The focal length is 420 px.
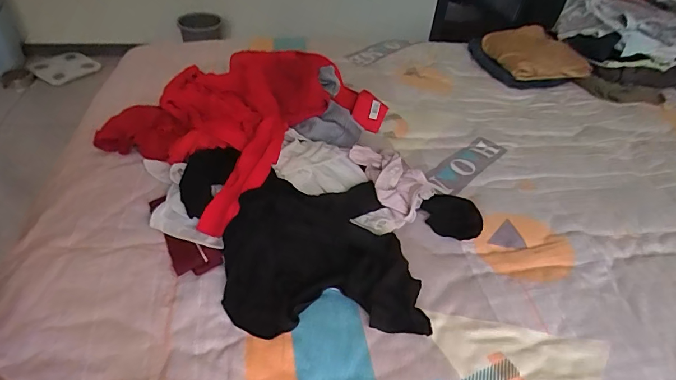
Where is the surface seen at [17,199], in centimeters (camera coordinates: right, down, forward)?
(-139.9, 4.0, 183.7)

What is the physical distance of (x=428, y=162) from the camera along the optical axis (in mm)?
845

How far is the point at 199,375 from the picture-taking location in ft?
1.653

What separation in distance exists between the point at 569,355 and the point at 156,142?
0.745m

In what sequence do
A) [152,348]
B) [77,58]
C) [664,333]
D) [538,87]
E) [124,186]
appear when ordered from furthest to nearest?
[77,58], [538,87], [124,186], [664,333], [152,348]

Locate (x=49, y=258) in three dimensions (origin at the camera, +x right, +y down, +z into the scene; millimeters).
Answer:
(-398, 94, 580)

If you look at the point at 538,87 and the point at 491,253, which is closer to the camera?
the point at 491,253

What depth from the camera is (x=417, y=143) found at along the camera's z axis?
2.915 feet

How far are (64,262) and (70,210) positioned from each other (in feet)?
0.384

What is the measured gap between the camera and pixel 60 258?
58.2cm

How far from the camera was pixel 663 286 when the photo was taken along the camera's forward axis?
0.640m

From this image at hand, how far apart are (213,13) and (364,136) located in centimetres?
165.5

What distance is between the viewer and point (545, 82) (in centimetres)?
106.9

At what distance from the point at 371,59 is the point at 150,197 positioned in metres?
0.790

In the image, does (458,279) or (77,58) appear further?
(77,58)

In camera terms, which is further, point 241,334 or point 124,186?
point 124,186

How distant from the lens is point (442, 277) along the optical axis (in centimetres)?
62.9

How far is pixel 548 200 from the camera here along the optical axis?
759 millimetres

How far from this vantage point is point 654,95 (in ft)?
3.537

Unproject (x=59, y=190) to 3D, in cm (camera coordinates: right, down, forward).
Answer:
(-45.5, 0.1, 68.7)

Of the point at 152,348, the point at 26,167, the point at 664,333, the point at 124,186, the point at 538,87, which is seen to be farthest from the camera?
the point at 26,167

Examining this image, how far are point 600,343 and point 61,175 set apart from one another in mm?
870

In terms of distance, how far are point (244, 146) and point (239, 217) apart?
133 mm
